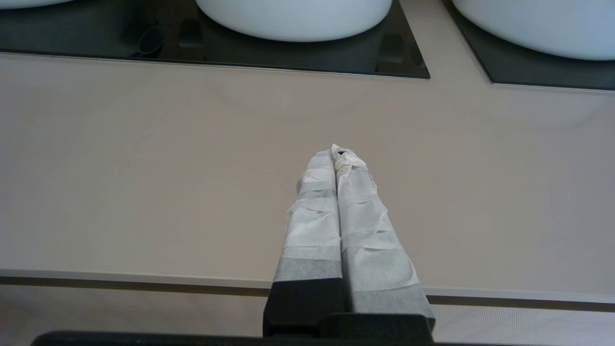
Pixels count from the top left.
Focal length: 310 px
Which one is more in the foreground, the spot at pixel (x=500, y=332) or the spot at pixel (x=463, y=119)? Use a full sentence.
Between the spot at pixel (x=500, y=332) and the spot at pixel (x=463, y=119), the one closer to the camera is the spot at pixel (x=500, y=332).
Which one is more in the foreground, the spot at pixel (x=573, y=105) or the spot at pixel (x=356, y=143)? Use a full sentence.
Between the spot at pixel (x=573, y=105) and the spot at pixel (x=356, y=143), the one closer to the camera is the spot at pixel (x=356, y=143).
Which one is more in the foreground, the spot at pixel (x=343, y=38) or the spot at pixel (x=423, y=139)? Use a full sentence.
Between the spot at pixel (x=343, y=38) and the spot at pixel (x=423, y=139), the one closer to the camera is the spot at pixel (x=423, y=139).
